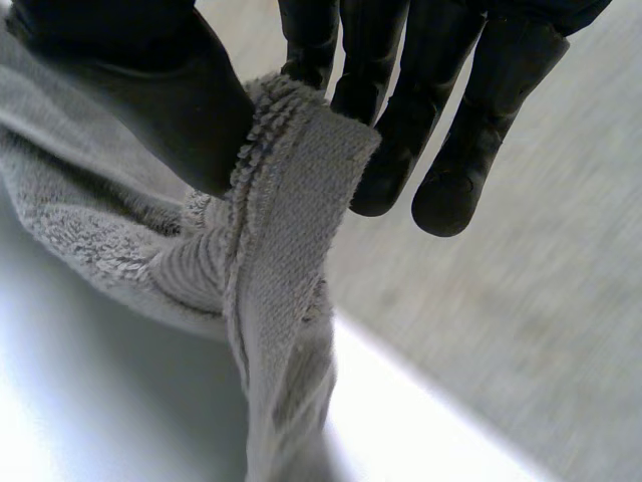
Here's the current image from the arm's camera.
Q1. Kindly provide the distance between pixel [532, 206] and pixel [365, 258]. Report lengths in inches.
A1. Best guess: 9.9 in.

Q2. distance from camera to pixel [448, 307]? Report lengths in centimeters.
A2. The depth is 58.4 cm.

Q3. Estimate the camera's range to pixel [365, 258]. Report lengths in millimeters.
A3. Roughly 640 mm from the viewpoint.

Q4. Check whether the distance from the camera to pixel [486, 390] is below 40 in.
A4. yep

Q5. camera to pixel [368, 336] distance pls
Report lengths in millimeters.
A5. It's roughly 634 mm from the lens.

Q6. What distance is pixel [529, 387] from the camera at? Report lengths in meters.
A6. Pixel [529, 387] sits about 0.538 m away.

